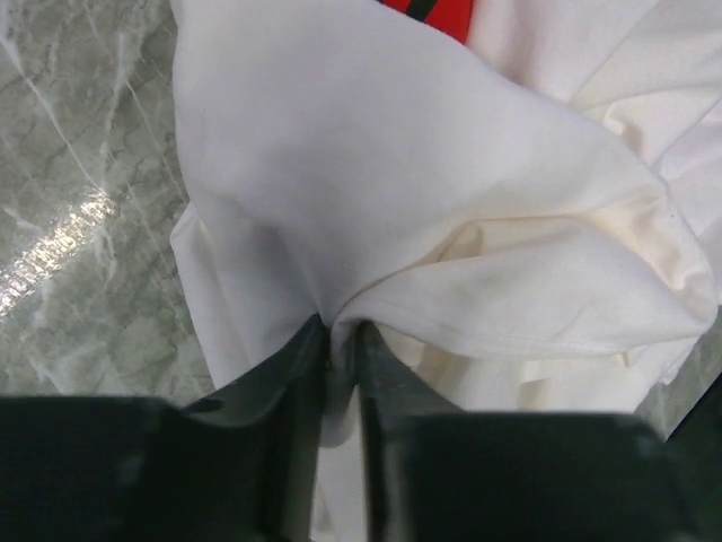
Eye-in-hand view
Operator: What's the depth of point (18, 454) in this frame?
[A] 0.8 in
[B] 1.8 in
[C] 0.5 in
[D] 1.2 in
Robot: D
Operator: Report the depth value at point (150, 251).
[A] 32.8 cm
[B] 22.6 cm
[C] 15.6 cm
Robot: C
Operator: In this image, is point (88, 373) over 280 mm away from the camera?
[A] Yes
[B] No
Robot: B
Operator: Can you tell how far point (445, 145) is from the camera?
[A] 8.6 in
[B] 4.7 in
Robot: B
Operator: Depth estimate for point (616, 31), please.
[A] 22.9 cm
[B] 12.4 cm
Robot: B
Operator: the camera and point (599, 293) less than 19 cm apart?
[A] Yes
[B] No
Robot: A
